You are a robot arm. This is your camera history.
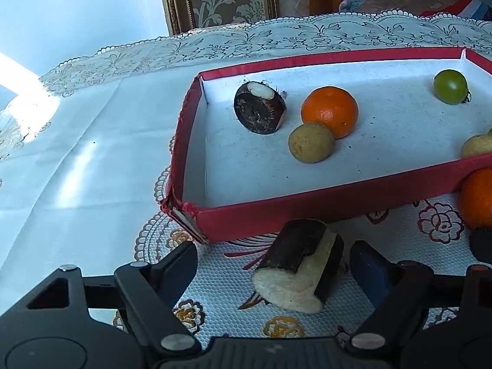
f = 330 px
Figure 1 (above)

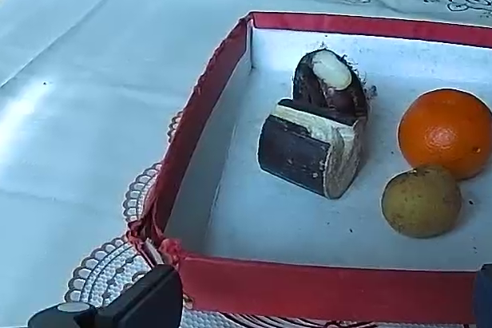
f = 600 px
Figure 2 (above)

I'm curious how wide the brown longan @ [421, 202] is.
Looks like 32 mm.
